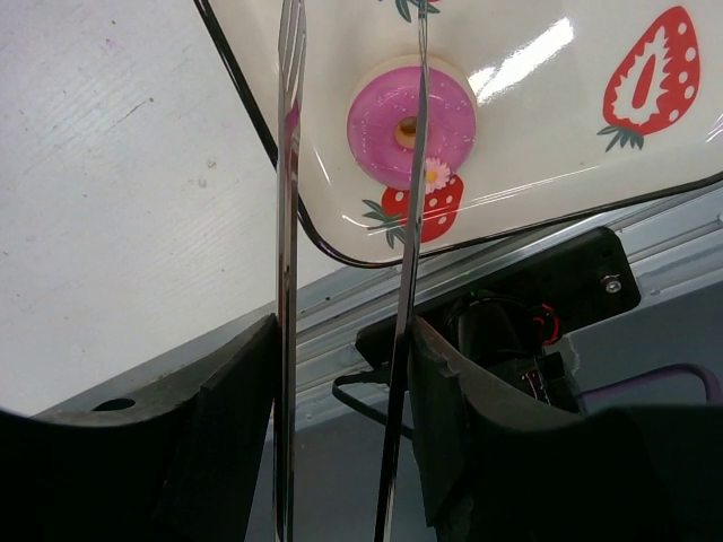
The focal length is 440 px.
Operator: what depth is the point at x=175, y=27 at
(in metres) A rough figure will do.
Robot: ~0.24 metres
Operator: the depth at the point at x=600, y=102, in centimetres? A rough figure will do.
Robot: ~24 centimetres
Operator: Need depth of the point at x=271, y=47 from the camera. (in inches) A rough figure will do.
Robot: ~9 inches
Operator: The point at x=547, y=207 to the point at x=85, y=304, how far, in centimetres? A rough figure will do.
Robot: ~35 centimetres
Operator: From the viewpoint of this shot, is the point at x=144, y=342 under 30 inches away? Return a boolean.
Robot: True
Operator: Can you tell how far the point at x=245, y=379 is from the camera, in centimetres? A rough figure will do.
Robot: ~10 centimetres
